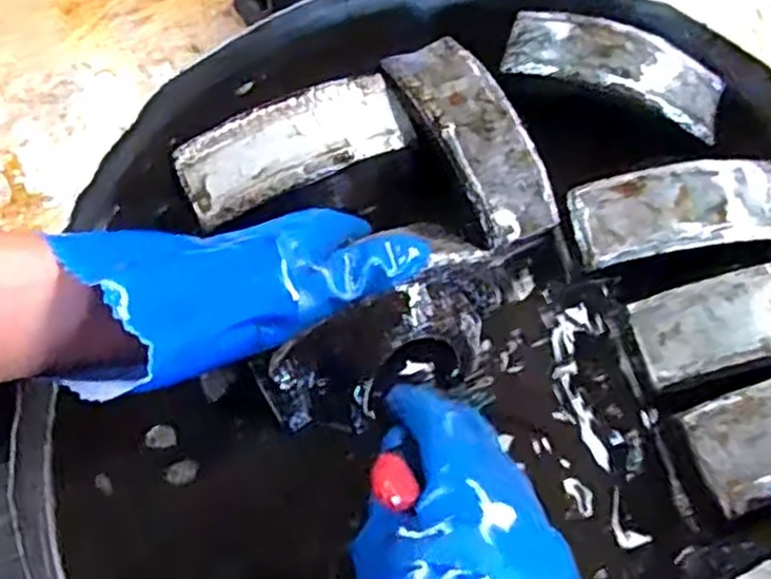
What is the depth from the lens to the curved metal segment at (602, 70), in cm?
57.4
